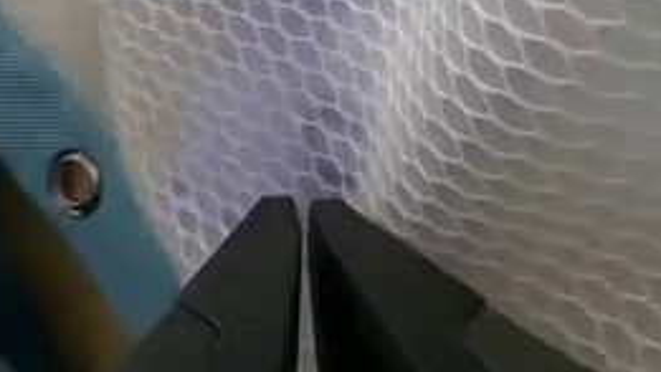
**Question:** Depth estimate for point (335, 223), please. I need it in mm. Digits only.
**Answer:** 95

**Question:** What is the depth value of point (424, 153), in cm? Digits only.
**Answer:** 10.8

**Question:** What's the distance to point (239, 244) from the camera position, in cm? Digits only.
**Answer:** 8.7

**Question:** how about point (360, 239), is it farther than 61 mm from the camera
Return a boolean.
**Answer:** True

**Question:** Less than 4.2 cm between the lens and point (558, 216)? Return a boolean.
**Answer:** False

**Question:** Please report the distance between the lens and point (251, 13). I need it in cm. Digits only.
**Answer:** 12.0

